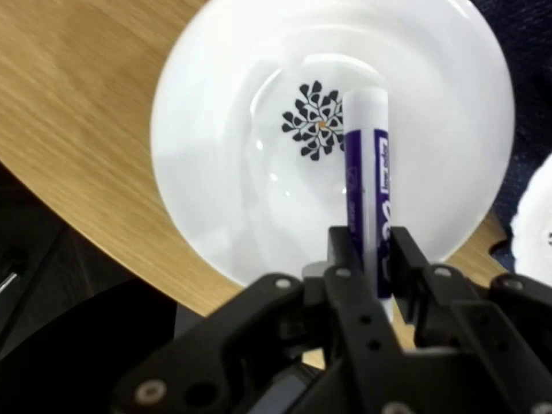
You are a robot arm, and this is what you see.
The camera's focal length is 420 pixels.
Q: Locate the marker with one point.
A: (x=368, y=184)
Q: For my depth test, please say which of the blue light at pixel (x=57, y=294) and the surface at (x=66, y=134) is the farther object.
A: No blue light visible
Q: Is a white bowl in the frame?
A: Yes
Q: Taking depth into account, what's the distance between the surface at (x=373, y=75) and the surface at (x=117, y=259)? No need to be exact. Spell it out.
A: Seventeen centimetres
